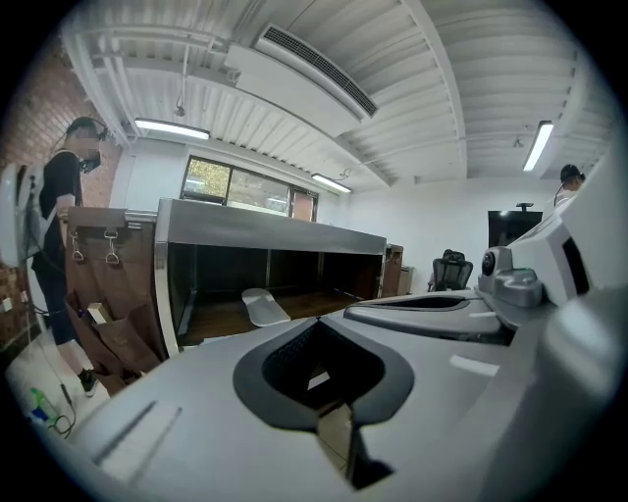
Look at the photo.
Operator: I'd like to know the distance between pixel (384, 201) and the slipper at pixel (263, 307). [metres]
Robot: Close to 4.018 metres.
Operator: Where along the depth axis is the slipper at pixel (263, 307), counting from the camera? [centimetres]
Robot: Close to 44.4 centimetres.
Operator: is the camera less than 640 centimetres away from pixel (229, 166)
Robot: yes
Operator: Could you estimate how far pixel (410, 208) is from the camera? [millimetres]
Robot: I'd say 3099 millimetres.
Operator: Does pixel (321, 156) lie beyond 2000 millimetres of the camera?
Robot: yes
